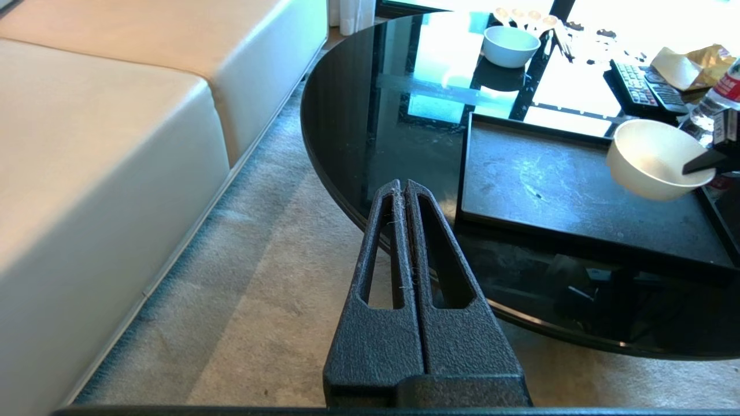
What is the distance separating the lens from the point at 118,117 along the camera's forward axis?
637mm

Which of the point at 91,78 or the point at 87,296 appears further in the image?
the point at 91,78

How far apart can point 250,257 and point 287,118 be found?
62.8cm

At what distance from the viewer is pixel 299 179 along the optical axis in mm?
1178

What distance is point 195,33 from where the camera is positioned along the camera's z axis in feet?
2.922

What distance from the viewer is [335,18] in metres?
2.149

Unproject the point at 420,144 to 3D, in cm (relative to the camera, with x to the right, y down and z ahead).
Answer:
(8.2, -11.4, 60.8)

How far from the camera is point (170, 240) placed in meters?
0.758

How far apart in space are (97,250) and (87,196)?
0.289ft

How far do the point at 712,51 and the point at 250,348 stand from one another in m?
1.170

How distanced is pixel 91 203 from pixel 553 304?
622mm

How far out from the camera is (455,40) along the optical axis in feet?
2.968

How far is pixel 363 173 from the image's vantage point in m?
0.552

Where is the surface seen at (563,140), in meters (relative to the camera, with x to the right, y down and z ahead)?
(0.327, -0.127, 0.632)

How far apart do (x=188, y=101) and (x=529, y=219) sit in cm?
64.2

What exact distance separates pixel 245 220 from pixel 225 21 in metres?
0.517

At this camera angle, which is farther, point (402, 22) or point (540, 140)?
point (402, 22)

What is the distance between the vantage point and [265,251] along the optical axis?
3.243 ft

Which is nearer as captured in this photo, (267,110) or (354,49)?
(354,49)

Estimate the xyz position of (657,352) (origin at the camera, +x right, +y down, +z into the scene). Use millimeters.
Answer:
(301, 143, 390)

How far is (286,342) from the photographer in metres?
0.821

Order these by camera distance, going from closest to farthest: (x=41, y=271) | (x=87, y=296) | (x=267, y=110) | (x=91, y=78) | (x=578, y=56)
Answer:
1. (x=41, y=271)
2. (x=87, y=296)
3. (x=91, y=78)
4. (x=578, y=56)
5. (x=267, y=110)

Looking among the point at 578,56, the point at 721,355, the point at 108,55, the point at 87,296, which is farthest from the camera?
the point at 578,56
